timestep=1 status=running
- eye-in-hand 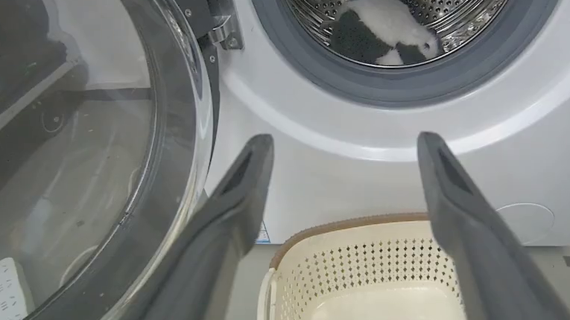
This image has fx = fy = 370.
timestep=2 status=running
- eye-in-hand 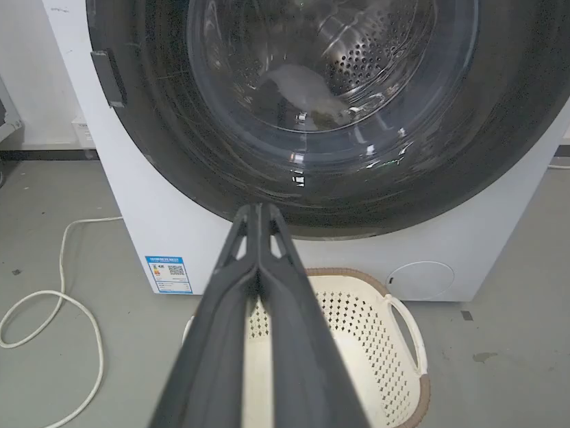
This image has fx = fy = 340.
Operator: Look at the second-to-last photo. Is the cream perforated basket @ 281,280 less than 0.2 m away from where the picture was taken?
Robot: no
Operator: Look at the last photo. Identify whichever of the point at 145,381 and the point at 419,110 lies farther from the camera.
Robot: the point at 145,381
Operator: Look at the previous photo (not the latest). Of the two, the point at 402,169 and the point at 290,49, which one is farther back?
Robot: the point at 402,169
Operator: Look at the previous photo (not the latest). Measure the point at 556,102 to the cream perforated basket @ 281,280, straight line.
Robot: ~0.431 m
